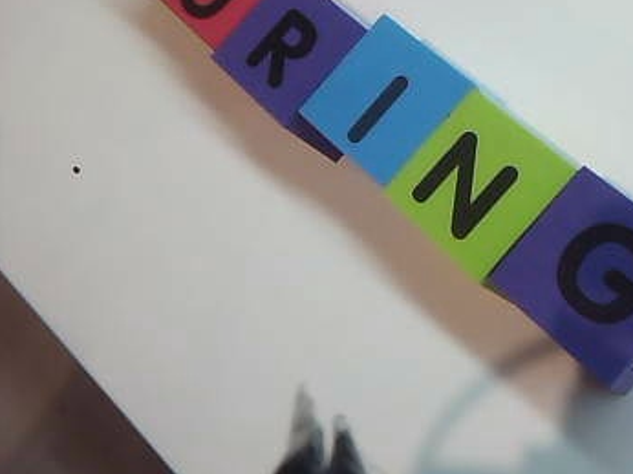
Prompt: Which way does the purple block at (x=600, y=271) travel if it's shoved inward, toward the photo's middle, right or left?
(A) left
(B) right
Response: A

Prompt: Reading the picture as a north-up map, is the blue block at (x=394, y=88) further south than the purple block at (x=600, y=271)?
(A) yes
(B) no
Response: B

Prompt: In pixel coordinates, is x of the purple block at (x=600, y=271) minus x of the blue block at (x=394, y=88) positive or negative?
(A) positive
(B) negative
Response: A

